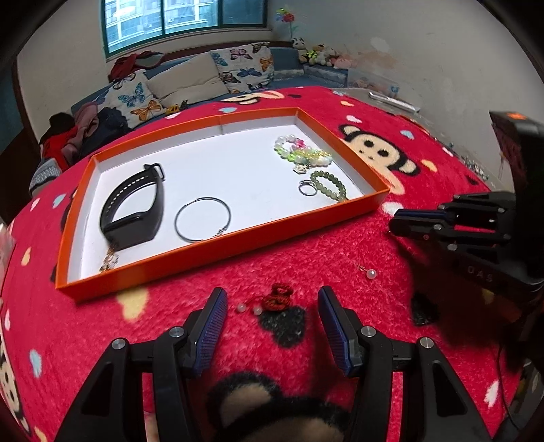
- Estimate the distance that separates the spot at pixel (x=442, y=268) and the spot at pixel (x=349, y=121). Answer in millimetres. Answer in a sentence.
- The spot at pixel (x=349, y=121) lies at a distance from the spot at pixel (x=442, y=268) of about 287 mm.
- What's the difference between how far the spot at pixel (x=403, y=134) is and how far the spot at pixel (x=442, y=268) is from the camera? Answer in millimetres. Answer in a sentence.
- The spot at pixel (x=403, y=134) is more remote from the camera than the spot at pixel (x=442, y=268) by 158 mm.
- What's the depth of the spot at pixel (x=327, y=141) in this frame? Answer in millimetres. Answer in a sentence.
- Relative to the camera, the spot at pixel (x=327, y=141) sits at a depth of 236 mm.
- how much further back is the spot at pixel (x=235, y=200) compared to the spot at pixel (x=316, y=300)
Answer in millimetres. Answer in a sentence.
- The range offset of the spot at pixel (x=235, y=200) beyond the spot at pixel (x=316, y=300) is 48 mm.
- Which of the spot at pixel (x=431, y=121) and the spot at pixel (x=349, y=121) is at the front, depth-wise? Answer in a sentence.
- In the depth comparison of the spot at pixel (x=431, y=121) and the spot at pixel (x=349, y=121), the closer one is the spot at pixel (x=349, y=121).
